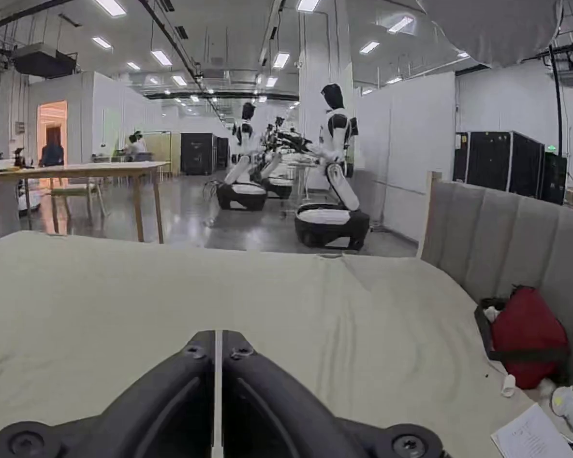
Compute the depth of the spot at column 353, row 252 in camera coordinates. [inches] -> 100.4 in
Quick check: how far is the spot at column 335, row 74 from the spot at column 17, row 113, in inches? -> 321.9 in
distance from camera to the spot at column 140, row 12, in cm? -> 490.5 cm
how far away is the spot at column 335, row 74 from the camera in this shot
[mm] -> 5356 mm
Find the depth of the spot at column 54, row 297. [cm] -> 54.0 cm
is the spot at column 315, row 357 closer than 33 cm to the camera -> no
